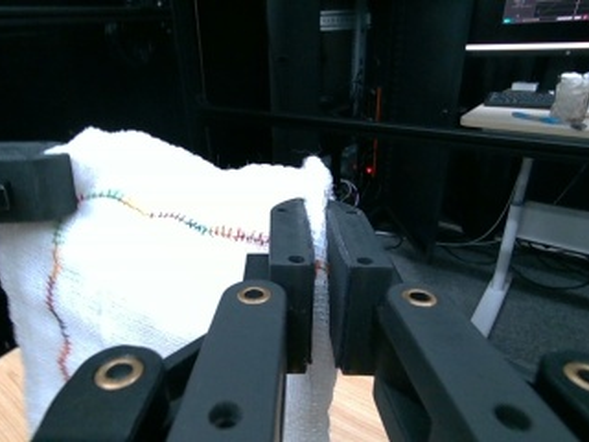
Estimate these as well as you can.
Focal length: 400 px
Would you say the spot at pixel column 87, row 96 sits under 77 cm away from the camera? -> No
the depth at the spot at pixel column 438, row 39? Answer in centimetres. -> Roughly 137.7 cm from the viewpoint.
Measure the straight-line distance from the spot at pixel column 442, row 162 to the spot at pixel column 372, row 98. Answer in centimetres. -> It comes to 60.1 cm.
